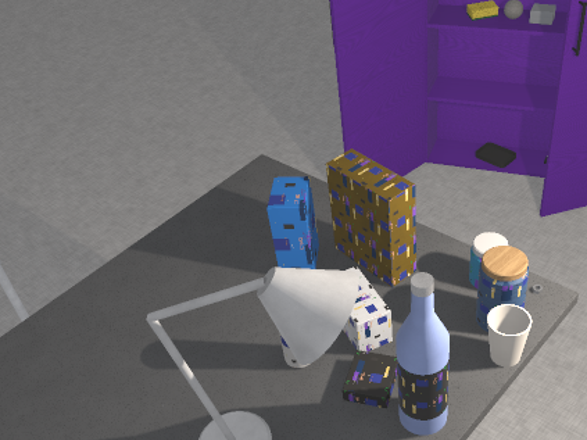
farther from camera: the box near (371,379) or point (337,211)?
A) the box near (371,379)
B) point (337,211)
B)
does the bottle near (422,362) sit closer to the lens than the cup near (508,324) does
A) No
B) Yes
B)
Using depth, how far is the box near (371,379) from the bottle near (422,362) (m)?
0.2 m
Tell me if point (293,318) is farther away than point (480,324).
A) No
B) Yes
A)
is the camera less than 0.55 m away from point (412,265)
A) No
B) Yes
A)
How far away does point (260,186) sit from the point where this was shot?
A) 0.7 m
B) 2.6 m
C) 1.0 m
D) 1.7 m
D)
